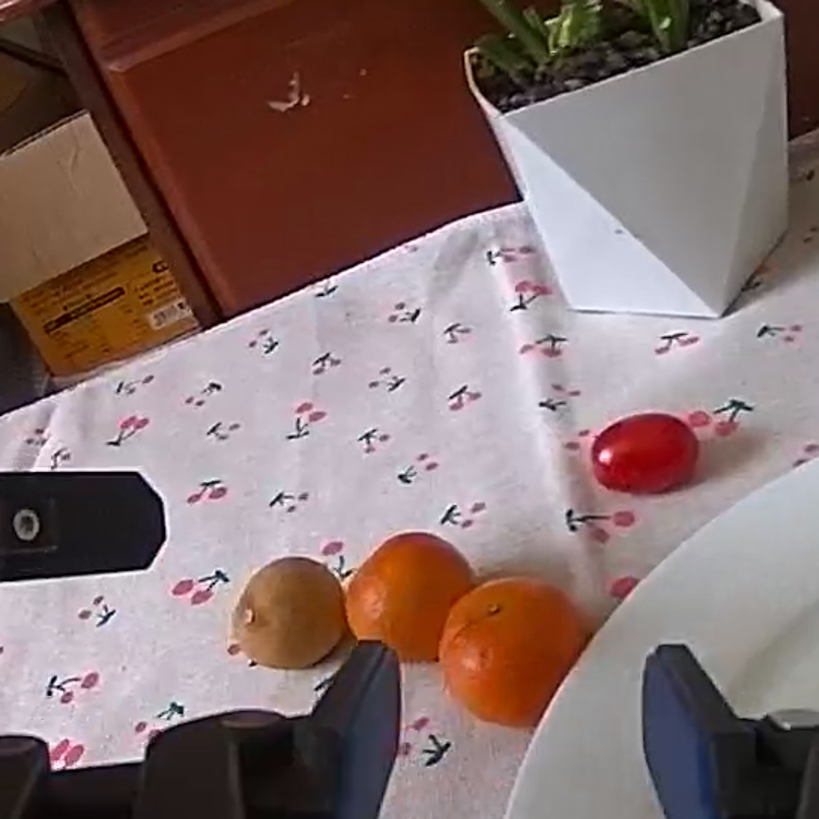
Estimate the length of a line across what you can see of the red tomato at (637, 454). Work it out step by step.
Actual size ≈ 2.8 cm
Edges: (589, 454), (701, 454)
Size in pixels = 701 - 589 = 112 px
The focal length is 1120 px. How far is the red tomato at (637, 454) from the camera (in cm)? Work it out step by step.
Distance = focal length × actual size / size in pixels = 1120 × 2.8 / 112 = 28.0 cm
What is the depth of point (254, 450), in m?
0.359
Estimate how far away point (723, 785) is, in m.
0.095
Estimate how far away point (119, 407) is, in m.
0.409
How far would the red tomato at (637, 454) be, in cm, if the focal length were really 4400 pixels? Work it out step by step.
Distance = focal length × actual size / size in pixels = 4400 × 2.8 / 112 = 110.0 cm
